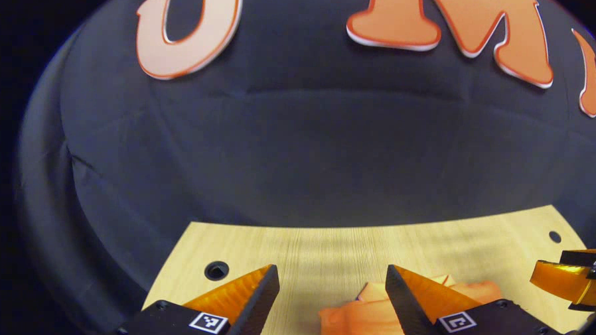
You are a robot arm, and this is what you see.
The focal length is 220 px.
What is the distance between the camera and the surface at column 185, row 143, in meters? 0.379
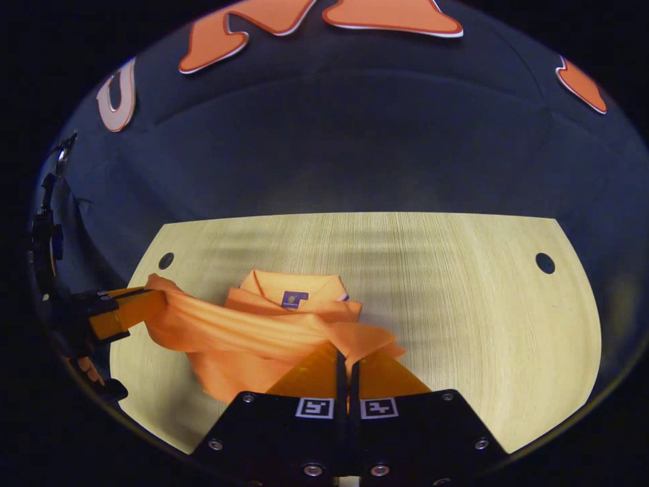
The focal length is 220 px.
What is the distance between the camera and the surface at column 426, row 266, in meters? 0.308
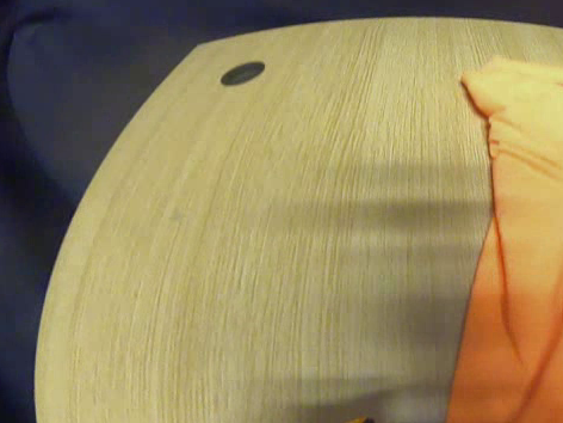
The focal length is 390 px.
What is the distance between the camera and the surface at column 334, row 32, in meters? 0.510
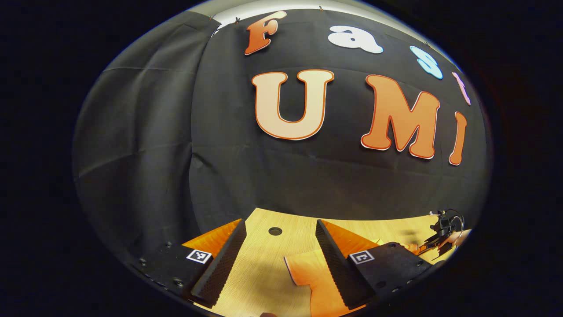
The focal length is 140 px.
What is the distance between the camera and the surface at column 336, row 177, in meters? 0.517
